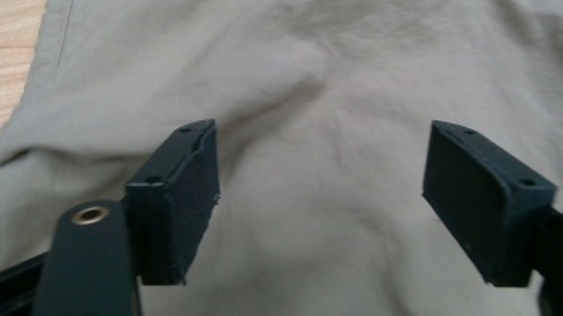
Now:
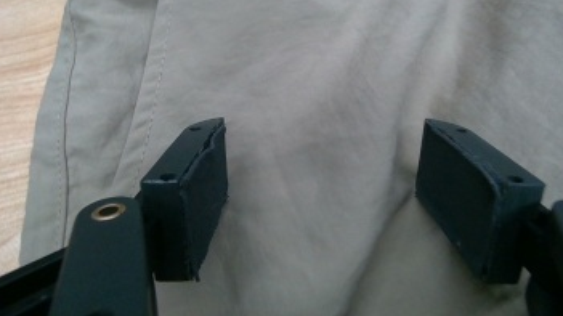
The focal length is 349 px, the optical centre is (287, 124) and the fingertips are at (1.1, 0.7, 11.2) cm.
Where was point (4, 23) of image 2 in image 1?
[34, 30]
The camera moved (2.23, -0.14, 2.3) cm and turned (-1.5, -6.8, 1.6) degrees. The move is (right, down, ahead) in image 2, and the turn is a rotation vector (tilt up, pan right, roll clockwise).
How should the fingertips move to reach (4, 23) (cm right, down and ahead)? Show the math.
In image 1: (34, 30)
Lens distortion: small
Without the rotation = (34, 30) rotated by (1.5, 6.8, -1.6) degrees = (89, 34)
Disparity in x = 89 − 4 = 85 px
Pixels from centre = 89 − 287 = -198 px
Depth = (focal length × move right − pixels from centre × move ahead) ÷ disparity = (349 × 2.23 − (-198) × 2.3) ÷ 85 = (778.27 − (-455.4)) ÷ 85 = 1233.67 ÷ 85 = 14.5 cm
Right of the camera ≈ -11.9 cm
Down from the camera ≈ -4.3 cm
From the fingertips = (right, down, depth) − fingertips = (-11.9, -4.3, 14.5) − (1.1, 0.7, 11.2) = (-13.0, -5.0, 3.3) cm
Between the fingers? no
